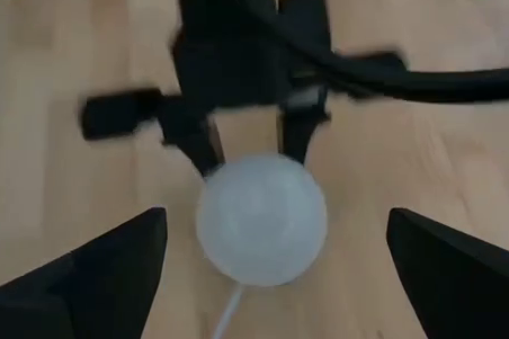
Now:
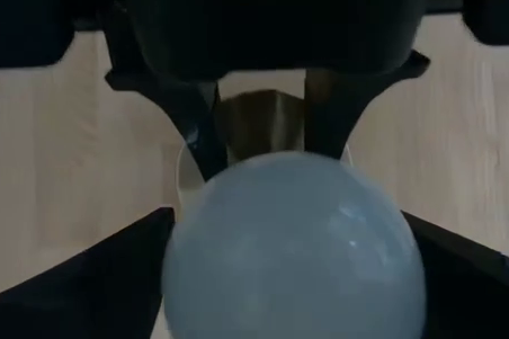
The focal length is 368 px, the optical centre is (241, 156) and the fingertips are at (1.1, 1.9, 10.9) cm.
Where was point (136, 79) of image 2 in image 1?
[176, 137]
